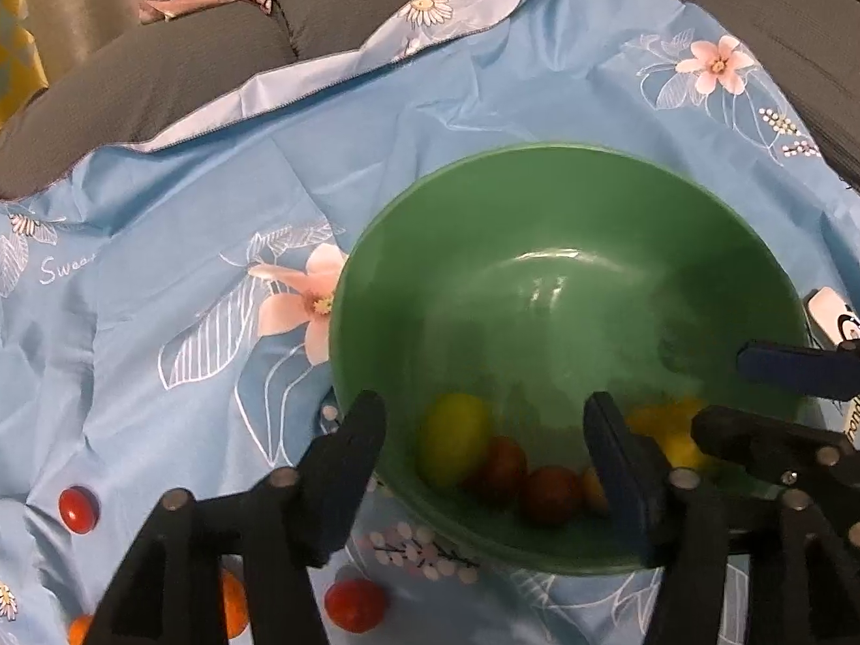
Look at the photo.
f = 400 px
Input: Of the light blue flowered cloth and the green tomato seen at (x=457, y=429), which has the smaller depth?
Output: The green tomato.
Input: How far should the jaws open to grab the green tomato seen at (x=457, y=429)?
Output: 2.9 centimeters.
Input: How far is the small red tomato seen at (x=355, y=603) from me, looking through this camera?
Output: 12.7 centimeters.
